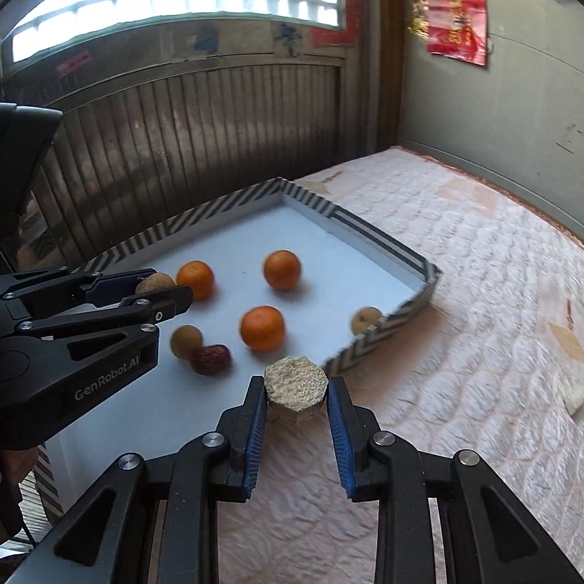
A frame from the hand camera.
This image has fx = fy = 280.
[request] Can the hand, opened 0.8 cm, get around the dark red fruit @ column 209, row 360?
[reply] no
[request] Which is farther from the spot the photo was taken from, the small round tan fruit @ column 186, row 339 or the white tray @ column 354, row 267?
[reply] I'd go with the white tray.
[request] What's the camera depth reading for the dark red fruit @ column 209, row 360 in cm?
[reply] Estimated at 17.8 cm.
